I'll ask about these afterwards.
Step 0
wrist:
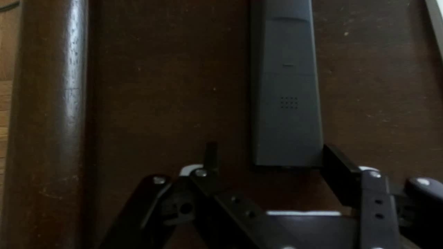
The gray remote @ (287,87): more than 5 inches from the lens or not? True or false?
true
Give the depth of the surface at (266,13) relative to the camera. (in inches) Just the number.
6.8
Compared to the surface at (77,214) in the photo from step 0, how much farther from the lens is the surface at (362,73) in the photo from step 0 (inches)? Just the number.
1.6
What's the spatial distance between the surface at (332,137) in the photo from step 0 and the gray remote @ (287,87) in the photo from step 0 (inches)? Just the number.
2.0
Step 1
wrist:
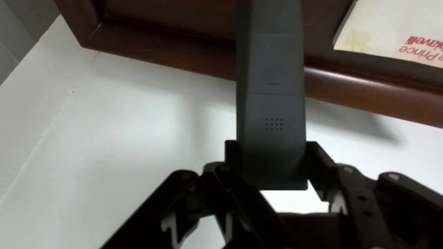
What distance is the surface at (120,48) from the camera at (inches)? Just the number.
12.1
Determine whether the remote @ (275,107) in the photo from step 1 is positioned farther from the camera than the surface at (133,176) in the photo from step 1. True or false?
false
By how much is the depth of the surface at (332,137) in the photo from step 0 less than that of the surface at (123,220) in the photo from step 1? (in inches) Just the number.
6.8
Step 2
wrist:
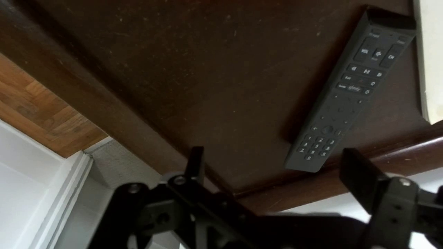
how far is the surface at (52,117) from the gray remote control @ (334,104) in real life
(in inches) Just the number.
49.4
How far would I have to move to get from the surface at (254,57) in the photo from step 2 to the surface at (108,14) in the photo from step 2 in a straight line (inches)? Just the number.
5.0
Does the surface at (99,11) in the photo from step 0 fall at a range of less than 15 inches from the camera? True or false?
true
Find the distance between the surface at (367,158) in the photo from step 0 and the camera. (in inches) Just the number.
6.9
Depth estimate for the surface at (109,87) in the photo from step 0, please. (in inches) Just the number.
7.0
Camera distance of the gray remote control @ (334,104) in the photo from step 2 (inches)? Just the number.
9.5
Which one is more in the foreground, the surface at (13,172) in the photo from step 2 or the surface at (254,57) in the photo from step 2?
surface at (254,57) in the photo from step 2
